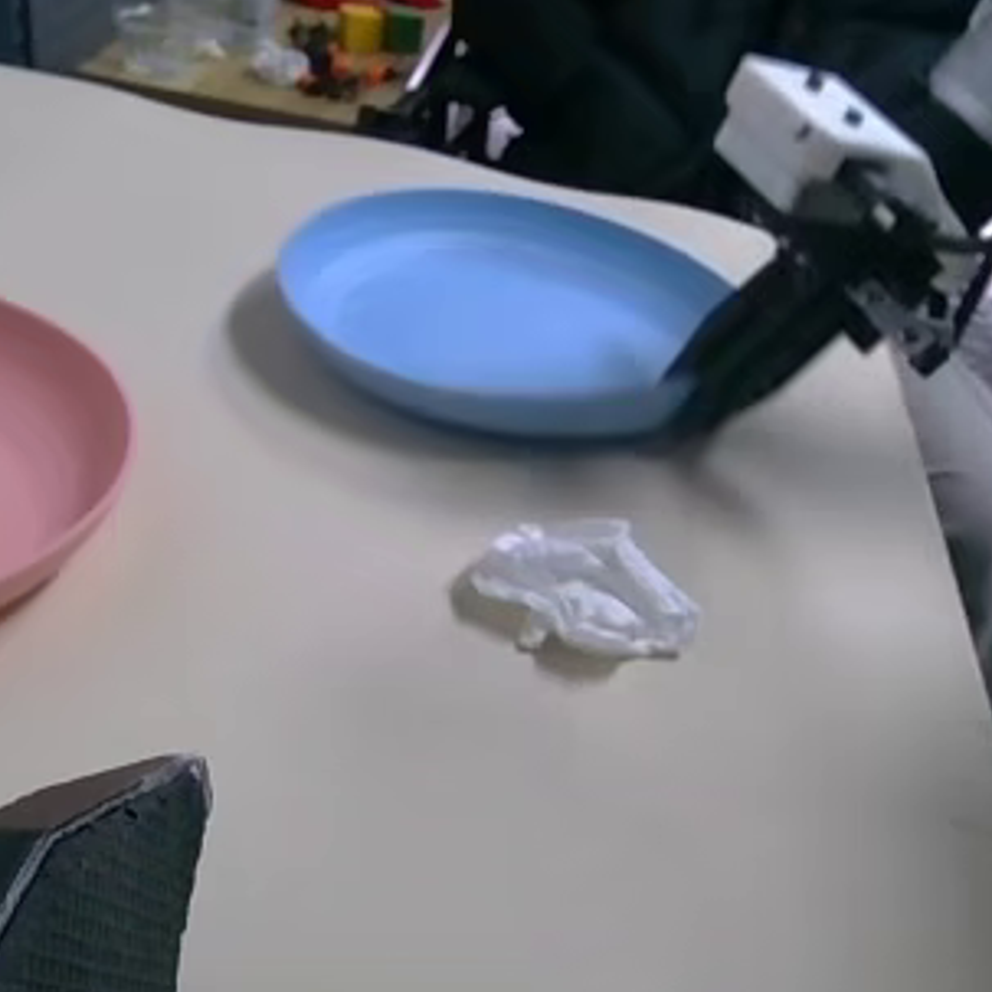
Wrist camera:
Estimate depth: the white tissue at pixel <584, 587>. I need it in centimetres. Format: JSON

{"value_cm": 37.9}

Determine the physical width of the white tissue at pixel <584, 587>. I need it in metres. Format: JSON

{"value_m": 0.060}

